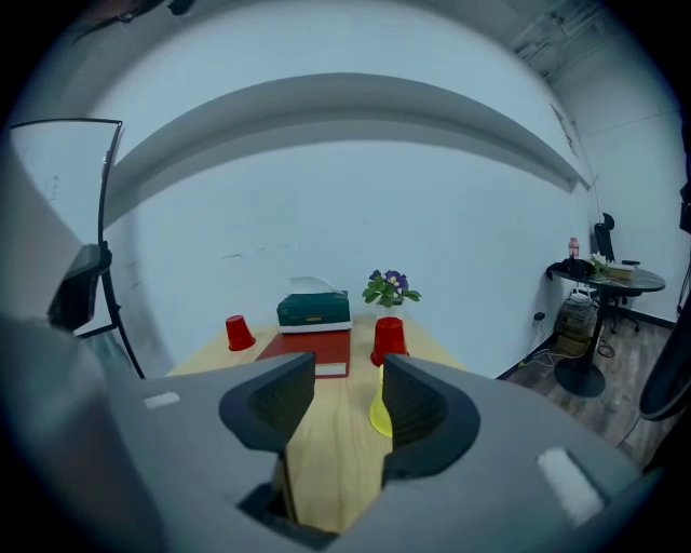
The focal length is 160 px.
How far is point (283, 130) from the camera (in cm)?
43.5
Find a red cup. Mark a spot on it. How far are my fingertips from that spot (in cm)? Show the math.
Where the fingertips would meet: pixel (339, 350), depth ≈ 10.7 cm
Red cup: pixel (390, 340), depth ≈ 25.6 cm
Forward = object depth - fingertip depth = 25.6 - 10.7 = 14.9 cm
Right of the fingertips ≈ 7.6 cm
Down from the fingertips ≈ 5.9 cm
Distance = √(forward² + right² + down²) = √(14.9² + 7.6² + 5.9²) = 17.7 cm
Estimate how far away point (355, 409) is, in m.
0.184
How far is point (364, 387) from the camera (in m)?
0.224
